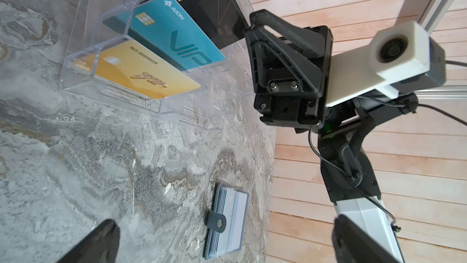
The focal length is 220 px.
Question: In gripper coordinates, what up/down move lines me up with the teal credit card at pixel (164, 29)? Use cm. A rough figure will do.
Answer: up 6 cm

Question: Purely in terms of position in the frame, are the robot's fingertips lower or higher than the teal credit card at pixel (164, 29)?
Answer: lower

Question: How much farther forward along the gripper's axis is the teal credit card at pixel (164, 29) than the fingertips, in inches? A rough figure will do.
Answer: 4 in

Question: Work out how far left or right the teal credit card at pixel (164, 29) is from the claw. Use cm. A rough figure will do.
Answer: left 4 cm

